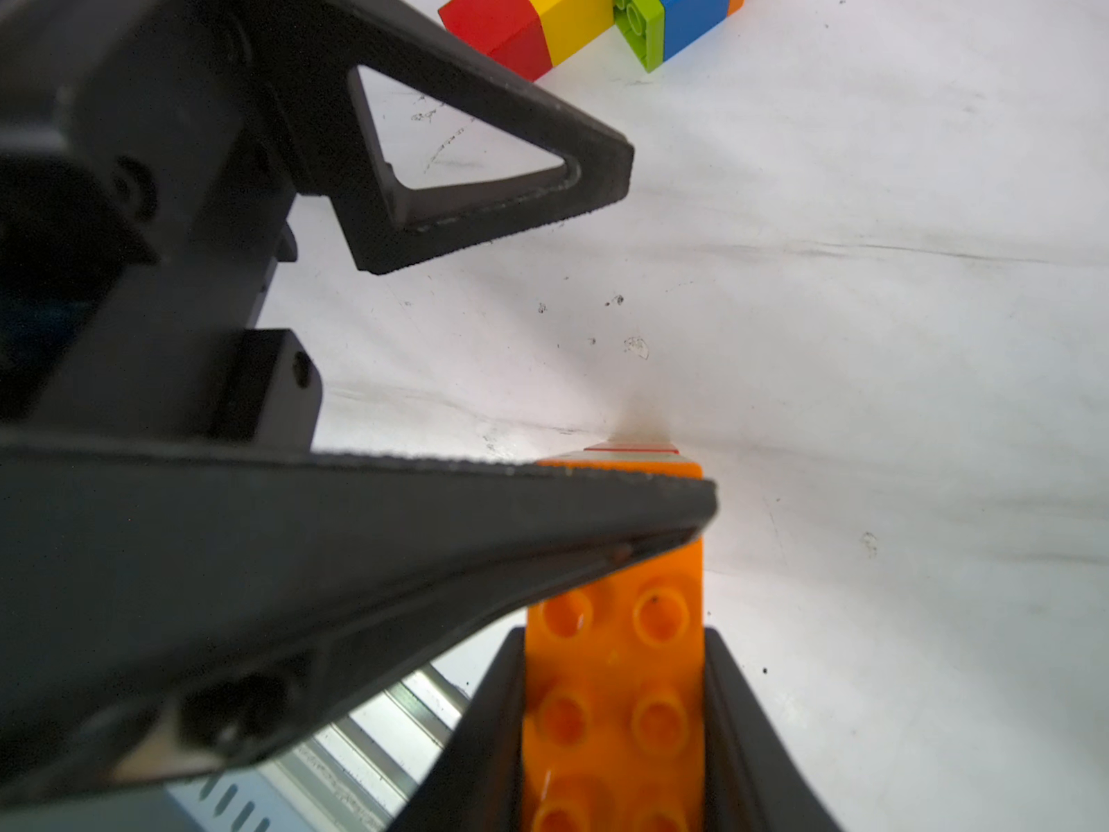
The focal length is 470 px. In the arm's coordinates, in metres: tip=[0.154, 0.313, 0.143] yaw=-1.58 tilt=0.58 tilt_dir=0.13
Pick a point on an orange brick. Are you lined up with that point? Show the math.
Orange brick: pixel (613, 721)
Where the gripper would land: (614, 664)
Offset right in the image ≈ 0.002 m
Offset up in the image ≈ 0.001 m
Image right, in the arm's axes = (cos(yaw), sin(yaw)) = (cos(-1.58), sin(-1.58)) = (-0.009, -1.000)
Image up, in the arm's axes = (-sin(yaw), cos(yaw)) = (1.000, -0.009)
Move = offset right × image right + offset up × image up = 0.002 × (-0.009, -1.000) + 0.001 × (1.000, -0.009) = (0.001, -0.002) m
New position = tip + move = (0.154, 0.313) + (0.001, -0.002) = (0.155, 0.311) m
Length of the move = √(0.001² + (-0.002)²) = 0.002 m
Lined up (within 0.02 m)? 0.002 < 0.02, so yes
